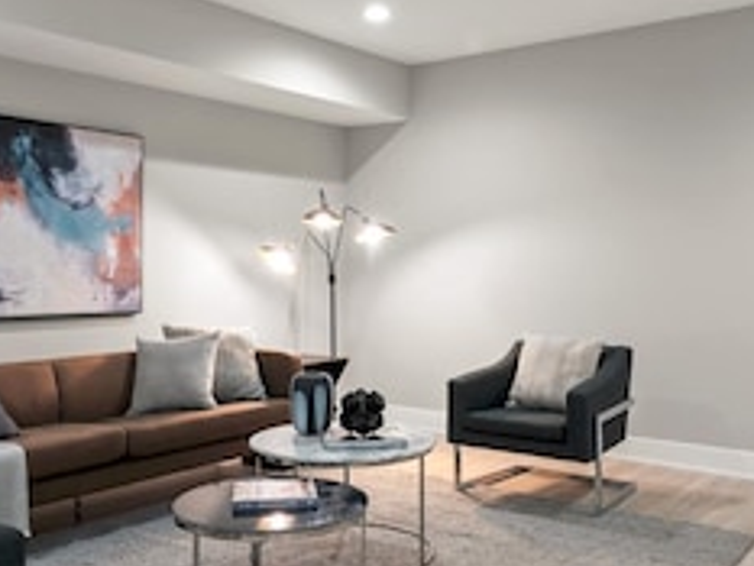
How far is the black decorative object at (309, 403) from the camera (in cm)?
339.6
